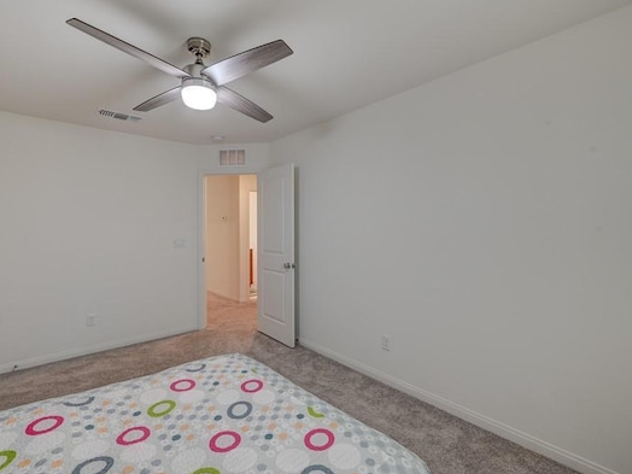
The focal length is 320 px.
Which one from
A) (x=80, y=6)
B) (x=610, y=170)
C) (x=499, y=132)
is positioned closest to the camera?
(x=80, y=6)

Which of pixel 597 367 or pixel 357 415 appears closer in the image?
pixel 597 367

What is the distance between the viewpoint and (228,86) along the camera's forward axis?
96.8 inches

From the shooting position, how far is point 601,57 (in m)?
1.80

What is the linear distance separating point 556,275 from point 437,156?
109 centimetres

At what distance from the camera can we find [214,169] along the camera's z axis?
4091 mm

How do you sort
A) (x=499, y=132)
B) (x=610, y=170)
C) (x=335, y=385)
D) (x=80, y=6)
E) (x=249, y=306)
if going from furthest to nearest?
1. (x=249, y=306)
2. (x=335, y=385)
3. (x=499, y=132)
4. (x=610, y=170)
5. (x=80, y=6)

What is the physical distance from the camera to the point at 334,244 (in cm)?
332

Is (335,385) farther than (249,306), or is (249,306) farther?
(249,306)

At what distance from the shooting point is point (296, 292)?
379 cm

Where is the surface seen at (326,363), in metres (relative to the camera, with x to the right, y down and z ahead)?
(0.09, 1.26, 3.25)

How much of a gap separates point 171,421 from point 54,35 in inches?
83.8

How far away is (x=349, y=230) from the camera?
317 centimetres

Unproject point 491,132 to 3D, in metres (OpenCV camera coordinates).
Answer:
(1.15, -0.70, 2.20)

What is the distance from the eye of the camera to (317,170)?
349 centimetres

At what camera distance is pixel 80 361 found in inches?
124

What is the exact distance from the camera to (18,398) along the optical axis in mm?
2423

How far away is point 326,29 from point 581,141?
1.54 m

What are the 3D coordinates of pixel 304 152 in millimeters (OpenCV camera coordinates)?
(-141, -962, 3634)

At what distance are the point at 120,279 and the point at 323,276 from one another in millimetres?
2305

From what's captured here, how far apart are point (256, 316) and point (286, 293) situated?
4.64ft

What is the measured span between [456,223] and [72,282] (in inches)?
145

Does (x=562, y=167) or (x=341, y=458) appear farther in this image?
(x=562, y=167)
